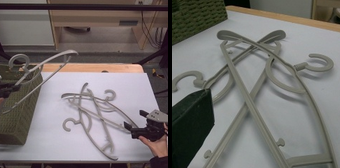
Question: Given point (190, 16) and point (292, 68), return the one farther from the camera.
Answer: point (190, 16)

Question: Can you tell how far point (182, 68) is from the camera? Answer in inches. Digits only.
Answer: 14.5

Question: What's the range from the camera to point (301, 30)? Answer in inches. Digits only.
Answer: 16.8

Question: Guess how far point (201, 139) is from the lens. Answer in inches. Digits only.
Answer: 3.3

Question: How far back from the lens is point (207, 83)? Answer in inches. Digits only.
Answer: 12.0

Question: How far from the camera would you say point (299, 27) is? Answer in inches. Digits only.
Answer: 17.3

